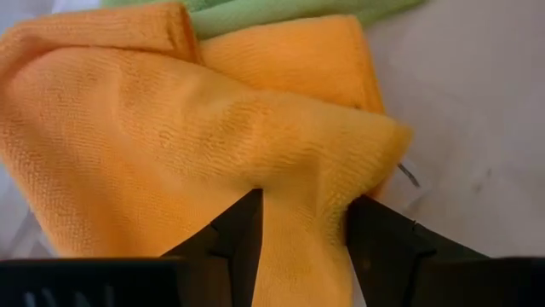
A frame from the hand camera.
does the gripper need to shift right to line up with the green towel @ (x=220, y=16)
No
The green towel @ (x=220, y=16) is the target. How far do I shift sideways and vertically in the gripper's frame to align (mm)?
left 36, then up 73
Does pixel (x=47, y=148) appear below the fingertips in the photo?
No
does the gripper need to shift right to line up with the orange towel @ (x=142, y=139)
No
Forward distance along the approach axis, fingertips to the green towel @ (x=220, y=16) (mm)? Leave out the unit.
44
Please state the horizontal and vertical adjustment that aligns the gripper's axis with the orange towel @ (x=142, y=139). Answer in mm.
left 64, then up 24
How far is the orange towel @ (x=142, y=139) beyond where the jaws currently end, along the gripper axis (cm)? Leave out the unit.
1.1
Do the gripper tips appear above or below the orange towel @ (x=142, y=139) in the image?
Below
